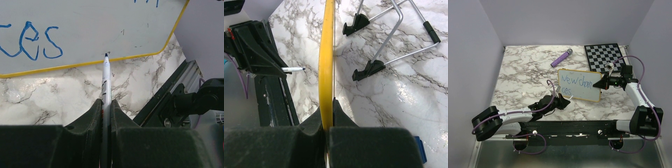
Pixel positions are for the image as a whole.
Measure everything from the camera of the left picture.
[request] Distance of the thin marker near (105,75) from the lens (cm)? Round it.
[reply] 14cm
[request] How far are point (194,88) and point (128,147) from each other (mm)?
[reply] 617mm
